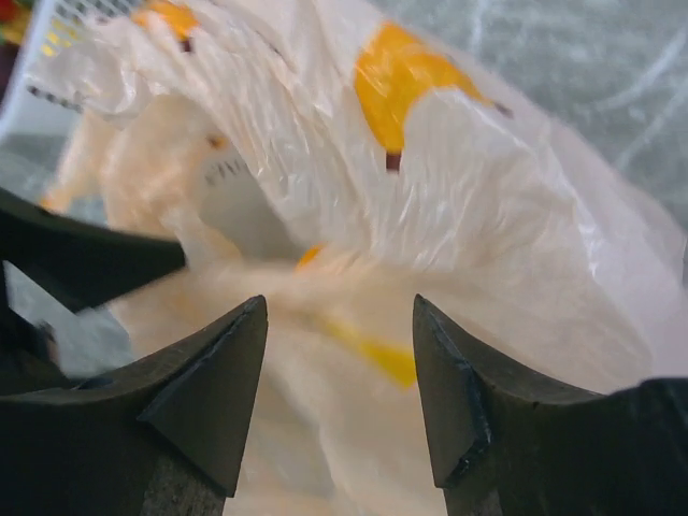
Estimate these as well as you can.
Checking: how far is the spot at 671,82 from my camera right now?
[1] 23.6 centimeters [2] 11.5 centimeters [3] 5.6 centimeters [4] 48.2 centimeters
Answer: 1
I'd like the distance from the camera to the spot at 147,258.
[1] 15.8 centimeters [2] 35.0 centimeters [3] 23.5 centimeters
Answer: 3
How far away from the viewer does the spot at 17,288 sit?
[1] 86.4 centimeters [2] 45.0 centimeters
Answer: 2
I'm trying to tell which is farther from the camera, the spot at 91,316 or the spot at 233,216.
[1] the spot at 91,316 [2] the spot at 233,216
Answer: 1
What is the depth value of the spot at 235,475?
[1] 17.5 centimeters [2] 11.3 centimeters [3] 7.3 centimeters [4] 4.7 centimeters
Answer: 2
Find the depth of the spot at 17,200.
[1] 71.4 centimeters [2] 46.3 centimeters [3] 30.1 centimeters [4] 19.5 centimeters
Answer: 4
